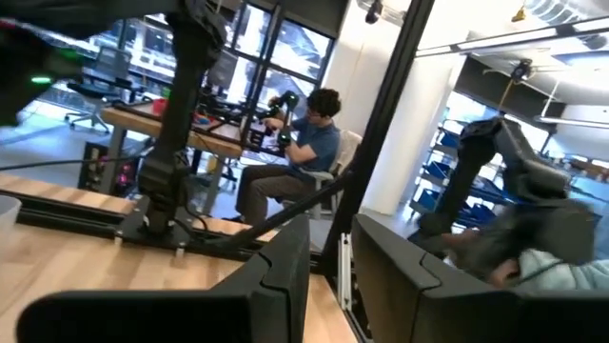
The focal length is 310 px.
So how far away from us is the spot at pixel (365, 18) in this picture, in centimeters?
408.8 cm
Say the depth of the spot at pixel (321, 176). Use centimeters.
206.5 cm
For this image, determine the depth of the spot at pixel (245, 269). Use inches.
2.6 in
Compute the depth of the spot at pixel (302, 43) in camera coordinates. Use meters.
4.274 m
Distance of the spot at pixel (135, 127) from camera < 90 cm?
nope
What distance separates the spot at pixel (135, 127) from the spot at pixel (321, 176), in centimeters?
113.3 cm
